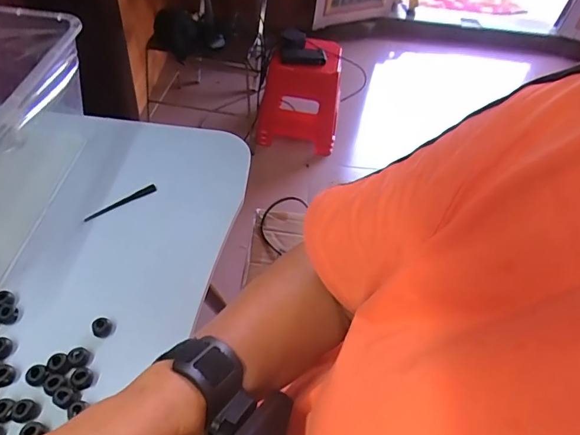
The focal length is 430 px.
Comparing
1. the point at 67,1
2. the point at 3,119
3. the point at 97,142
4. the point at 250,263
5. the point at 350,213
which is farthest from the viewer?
the point at 67,1

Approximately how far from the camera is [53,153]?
0.548 m

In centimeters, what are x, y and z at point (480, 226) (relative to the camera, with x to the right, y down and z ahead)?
(8.4, 0.4, 19.2)

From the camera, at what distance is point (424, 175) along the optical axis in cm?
23.1

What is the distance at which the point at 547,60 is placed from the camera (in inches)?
84.10

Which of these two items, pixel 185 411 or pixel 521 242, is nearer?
pixel 521 242

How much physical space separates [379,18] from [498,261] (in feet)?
8.414

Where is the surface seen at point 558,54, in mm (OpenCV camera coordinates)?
(1278, -775, 2107)

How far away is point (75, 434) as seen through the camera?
193 mm

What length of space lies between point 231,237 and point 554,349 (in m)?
1.320

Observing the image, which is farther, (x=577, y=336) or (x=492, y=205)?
(x=492, y=205)

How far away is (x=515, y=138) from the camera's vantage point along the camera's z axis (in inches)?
7.70

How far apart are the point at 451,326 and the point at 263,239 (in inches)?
24.94

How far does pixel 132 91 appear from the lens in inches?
68.13

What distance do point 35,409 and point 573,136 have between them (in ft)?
1.330

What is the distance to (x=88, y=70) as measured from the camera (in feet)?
5.058

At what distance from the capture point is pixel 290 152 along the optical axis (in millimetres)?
1697

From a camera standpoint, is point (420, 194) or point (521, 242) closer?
point (521, 242)

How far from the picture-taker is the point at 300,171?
5.647 feet

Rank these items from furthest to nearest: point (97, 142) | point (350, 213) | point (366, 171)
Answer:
point (366, 171), point (97, 142), point (350, 213)

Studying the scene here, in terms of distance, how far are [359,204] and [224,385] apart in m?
0.137

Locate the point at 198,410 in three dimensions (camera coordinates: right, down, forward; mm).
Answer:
(-50, 106, 232)

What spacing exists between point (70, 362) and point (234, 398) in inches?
7.31
